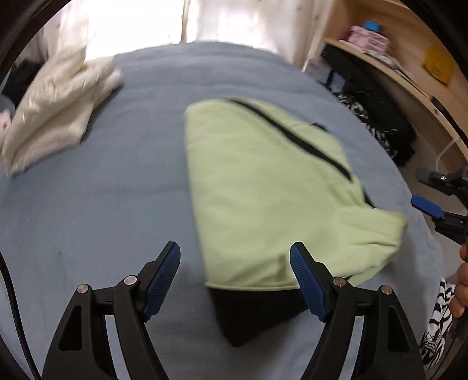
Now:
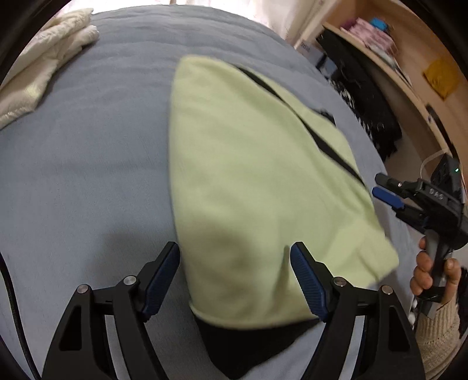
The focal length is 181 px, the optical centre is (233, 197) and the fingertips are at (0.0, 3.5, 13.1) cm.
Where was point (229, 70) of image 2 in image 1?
[231, 106]
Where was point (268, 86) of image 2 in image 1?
[265, 115]
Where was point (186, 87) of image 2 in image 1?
[196, 125]
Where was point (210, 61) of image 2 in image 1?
[214, 102]
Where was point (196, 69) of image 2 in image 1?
[202, 110]
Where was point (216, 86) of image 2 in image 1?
[221, 122]
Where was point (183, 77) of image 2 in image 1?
[193, 118]
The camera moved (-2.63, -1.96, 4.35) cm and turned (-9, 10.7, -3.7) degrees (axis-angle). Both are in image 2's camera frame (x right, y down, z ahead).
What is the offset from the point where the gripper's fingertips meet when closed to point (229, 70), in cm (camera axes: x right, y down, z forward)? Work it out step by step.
Same point in image 1: (231, 106)
Lens distortion: too large to triangulate
Estimated depth ≈ 18.2 cm
Right of the camera ≈ -0.4 cm
Down from the camera ≈ -15.7 cm
From the fingertips = (right, down, depth) - fingertips = (-0.4, -15.7, 18.2) - (0.0, 3.5, 13.1) = (-0.4, -19.2, 5.1) cm
Between the fingers? no
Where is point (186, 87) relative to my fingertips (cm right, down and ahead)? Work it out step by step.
Same point in image 1: (196, 125)
Lens distortion: too large to triangulate
Estimated depth ≈ 16.3 cm
Right of the camera ≈ -5.0 cm
Down from the camera ≈ -11.9 cm
From the fingertips = (right, down, depth) - fingertips = (-5.0, -11.9, 16.3) - (0.0, 3.5, 13.1) = (-5.0, -15.4, 3.2) cm
Between the fingers? no
